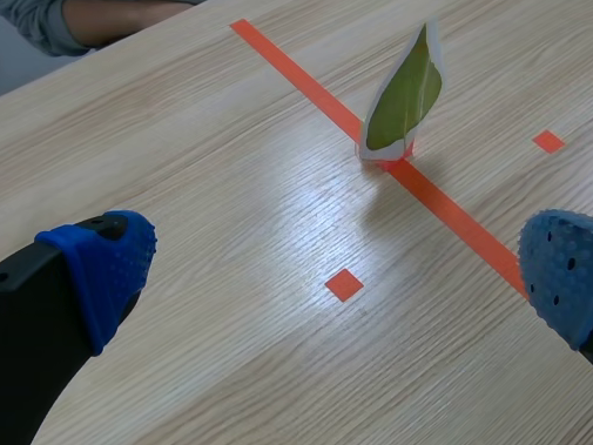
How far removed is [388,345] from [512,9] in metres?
0.396

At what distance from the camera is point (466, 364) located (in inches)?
11.59

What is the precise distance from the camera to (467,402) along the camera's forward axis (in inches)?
11.12

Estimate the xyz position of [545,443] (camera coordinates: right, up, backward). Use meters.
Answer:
(0.145, -0.129, -0.266)

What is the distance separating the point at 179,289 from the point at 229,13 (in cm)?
34.6

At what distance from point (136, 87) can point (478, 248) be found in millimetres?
364

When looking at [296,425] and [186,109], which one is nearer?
[296,425]

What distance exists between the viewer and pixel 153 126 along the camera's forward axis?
0.439 metres

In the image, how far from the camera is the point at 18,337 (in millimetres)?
74

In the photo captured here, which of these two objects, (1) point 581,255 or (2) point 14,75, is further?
(2) point 14,75

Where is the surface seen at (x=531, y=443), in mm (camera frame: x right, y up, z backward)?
(137, -129, -267)

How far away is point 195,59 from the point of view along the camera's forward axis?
0.489 metres

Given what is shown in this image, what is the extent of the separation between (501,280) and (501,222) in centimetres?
4.9

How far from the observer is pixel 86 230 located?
9.1cm

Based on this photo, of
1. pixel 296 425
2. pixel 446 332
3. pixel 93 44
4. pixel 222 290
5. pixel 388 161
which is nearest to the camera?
pixel 296 425

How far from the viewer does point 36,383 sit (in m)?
0.078

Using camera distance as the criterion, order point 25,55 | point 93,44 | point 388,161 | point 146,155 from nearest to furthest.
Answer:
point 388,161, point 146,155, point 93,44, point 25,55

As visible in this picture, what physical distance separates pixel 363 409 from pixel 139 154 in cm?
29.1

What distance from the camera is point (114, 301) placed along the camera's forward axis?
0.097 metres

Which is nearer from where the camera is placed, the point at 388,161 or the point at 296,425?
the point at 296,425

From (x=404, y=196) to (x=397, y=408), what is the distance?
0.528 ft

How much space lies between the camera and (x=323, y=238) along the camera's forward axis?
35.5cm

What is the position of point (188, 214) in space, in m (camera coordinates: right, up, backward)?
(-0.089, 0.007, -0.380)
